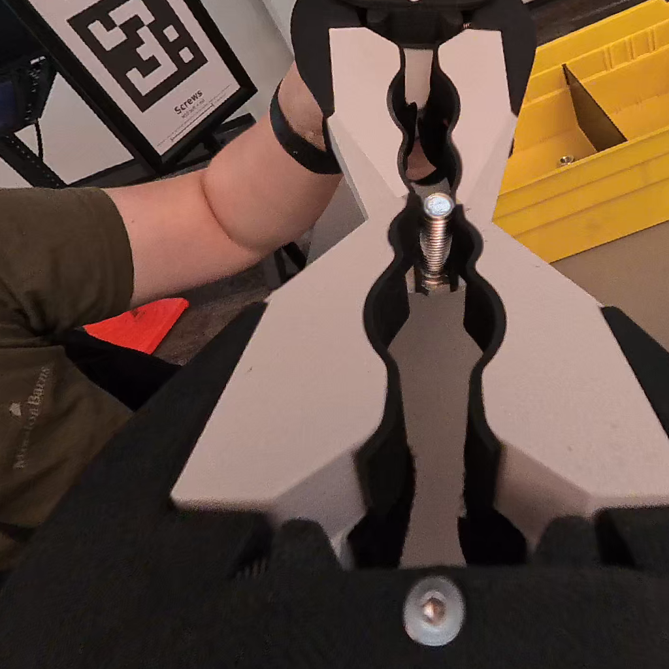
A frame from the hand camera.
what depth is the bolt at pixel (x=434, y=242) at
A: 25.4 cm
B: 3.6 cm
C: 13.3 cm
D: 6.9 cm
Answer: C
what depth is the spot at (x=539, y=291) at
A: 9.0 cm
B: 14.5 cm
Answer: A
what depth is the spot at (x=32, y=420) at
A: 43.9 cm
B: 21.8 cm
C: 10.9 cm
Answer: A
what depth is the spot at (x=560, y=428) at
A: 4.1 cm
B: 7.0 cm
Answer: B
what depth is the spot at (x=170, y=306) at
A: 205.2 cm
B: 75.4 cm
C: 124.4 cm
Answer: A
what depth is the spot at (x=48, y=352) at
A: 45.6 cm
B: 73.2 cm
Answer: A
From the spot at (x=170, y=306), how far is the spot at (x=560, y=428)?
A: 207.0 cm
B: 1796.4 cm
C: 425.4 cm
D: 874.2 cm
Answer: A
